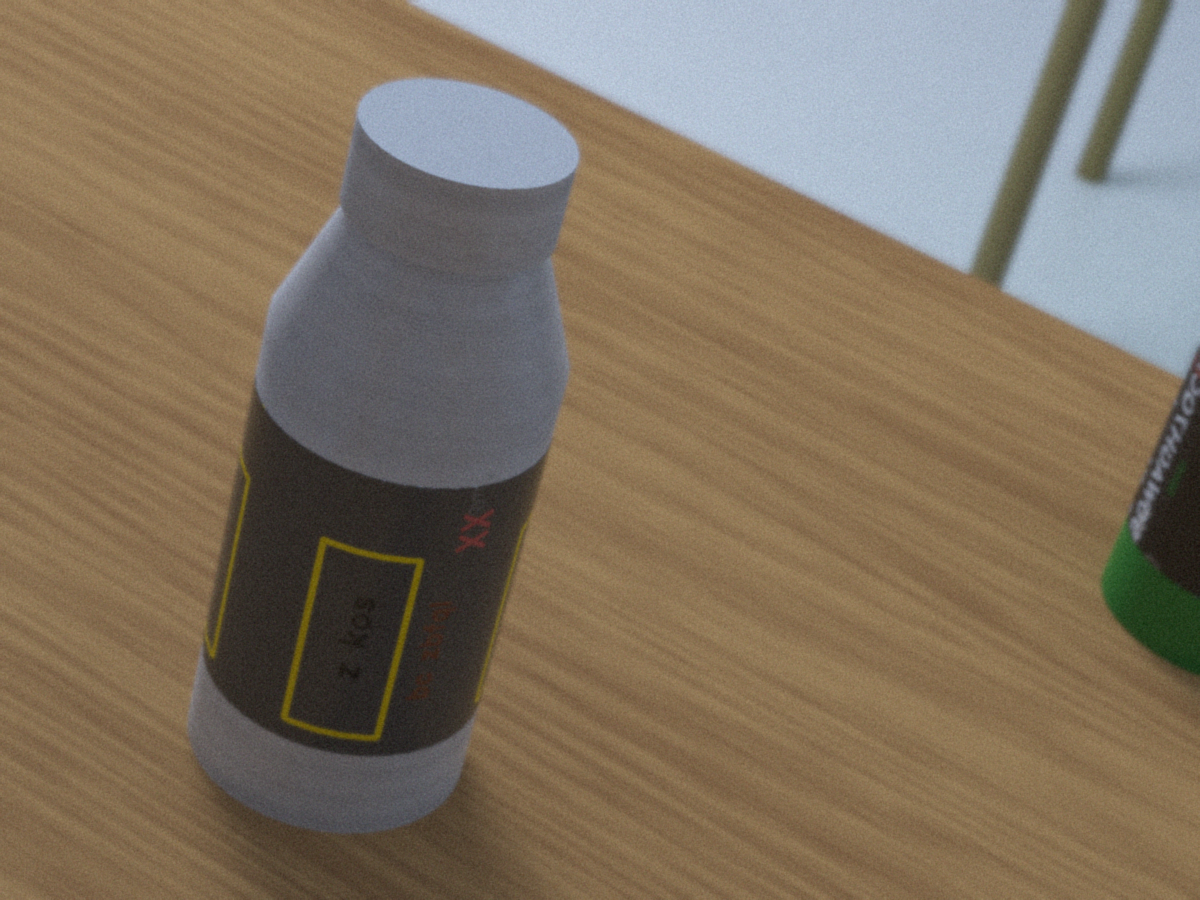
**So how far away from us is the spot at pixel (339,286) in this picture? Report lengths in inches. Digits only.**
13.7

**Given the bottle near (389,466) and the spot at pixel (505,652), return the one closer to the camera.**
bottle near (389,466)

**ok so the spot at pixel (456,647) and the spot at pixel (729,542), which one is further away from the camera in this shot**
spot at pixel (729,542)

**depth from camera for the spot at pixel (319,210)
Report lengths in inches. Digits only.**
21.3

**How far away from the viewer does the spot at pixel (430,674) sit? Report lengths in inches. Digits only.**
14.7

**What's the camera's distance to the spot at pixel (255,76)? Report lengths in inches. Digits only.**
23.1

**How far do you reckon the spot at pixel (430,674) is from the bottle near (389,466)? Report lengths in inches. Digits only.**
1.5

